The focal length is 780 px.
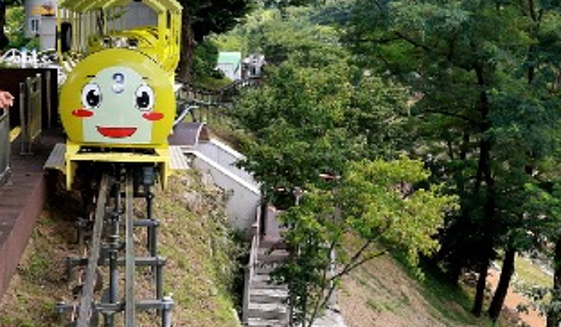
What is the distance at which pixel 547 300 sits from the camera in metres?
16.1

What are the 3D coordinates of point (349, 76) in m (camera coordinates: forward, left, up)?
(20.60, -1.76, 2.28)

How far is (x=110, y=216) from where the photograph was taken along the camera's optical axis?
855 cm

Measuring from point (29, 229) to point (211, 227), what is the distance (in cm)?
719

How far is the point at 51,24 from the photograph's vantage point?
24.3 meters

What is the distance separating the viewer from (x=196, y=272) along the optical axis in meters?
11.7

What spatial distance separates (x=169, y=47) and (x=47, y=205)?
9.94 feet

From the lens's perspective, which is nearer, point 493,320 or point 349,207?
point 349,207

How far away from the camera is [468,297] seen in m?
28.2

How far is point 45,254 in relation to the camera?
808 cm

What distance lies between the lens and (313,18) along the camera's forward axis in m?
29.8

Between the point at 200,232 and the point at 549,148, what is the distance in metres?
10.7

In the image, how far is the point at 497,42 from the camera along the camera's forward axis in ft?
73.5

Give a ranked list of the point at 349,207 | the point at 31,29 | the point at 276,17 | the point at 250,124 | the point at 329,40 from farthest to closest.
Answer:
the point at 276,17, the point at 329,40, the point at 31,29, the point at 250,124, the point at 349,207

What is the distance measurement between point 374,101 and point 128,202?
11847 mm

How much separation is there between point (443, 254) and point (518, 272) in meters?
8.39

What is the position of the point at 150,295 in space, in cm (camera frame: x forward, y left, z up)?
(905, 152, -154)

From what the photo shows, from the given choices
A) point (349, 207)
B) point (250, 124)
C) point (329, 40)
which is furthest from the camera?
point (329, 40)

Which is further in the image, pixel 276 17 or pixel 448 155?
pixel 276 17

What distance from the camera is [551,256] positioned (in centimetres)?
2694

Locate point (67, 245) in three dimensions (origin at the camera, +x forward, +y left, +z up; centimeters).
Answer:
(871, 242, -93)

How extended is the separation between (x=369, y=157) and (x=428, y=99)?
8.28m

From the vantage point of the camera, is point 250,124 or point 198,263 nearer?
point 198,263
